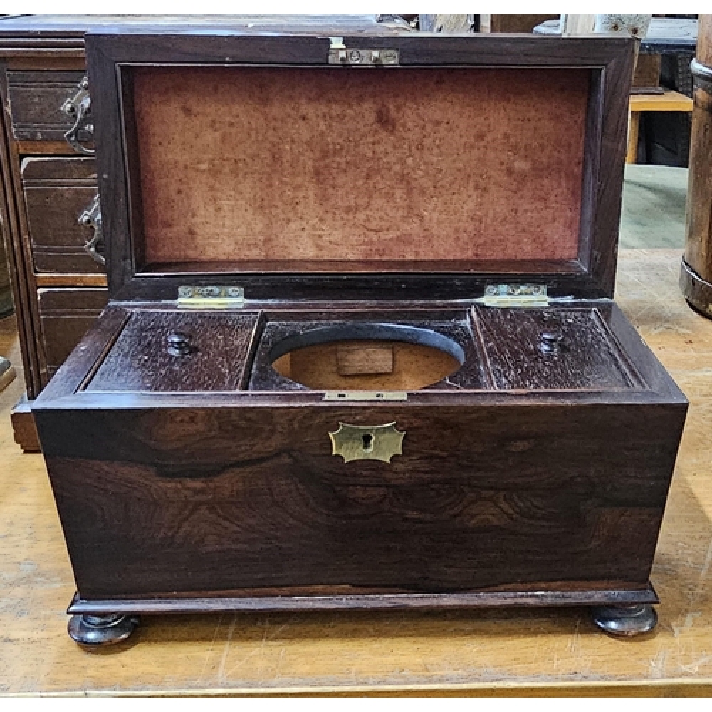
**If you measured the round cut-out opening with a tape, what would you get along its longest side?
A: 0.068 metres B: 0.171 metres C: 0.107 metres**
C

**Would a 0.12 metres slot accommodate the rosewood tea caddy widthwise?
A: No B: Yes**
A

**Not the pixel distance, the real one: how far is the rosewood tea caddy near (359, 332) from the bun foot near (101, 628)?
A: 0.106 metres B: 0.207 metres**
B

